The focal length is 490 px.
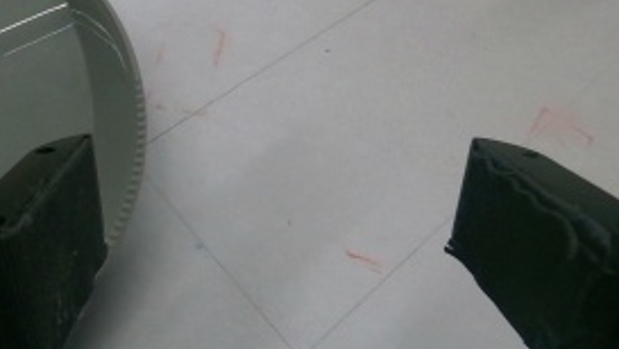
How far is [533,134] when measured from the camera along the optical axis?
21.6cm

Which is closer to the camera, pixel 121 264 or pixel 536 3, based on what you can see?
pixel 121 264

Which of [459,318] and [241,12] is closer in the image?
[459,318]

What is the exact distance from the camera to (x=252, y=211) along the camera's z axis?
173mm

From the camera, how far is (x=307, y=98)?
0.653 ft

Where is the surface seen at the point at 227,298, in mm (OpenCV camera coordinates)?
(-27, 41, 157)

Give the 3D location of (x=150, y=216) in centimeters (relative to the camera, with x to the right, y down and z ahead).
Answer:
(-5.5, 1.4, 16.4)

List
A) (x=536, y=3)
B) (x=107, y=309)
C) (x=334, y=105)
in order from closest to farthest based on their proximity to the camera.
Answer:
(x=107, y=309) < (x=334, y=105) < (x=536, y=3)

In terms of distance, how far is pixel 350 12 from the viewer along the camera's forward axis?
0.736 ft

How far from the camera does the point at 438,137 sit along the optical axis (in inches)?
8.06

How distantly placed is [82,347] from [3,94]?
98mm

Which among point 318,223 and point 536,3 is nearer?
point 318,223

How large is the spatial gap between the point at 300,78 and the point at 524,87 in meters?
0.098

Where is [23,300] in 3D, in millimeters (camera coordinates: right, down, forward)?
(-43, 19, 69)

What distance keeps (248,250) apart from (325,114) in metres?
0.064

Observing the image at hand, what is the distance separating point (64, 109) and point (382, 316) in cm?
13.5

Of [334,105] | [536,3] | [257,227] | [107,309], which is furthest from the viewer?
[536,3]

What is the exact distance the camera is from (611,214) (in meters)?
0.082

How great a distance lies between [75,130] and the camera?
6.72 inches

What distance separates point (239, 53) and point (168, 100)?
0.118ft

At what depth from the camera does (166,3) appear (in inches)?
8.07

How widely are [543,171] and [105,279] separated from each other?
0.413 feet

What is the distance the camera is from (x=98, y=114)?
173mm
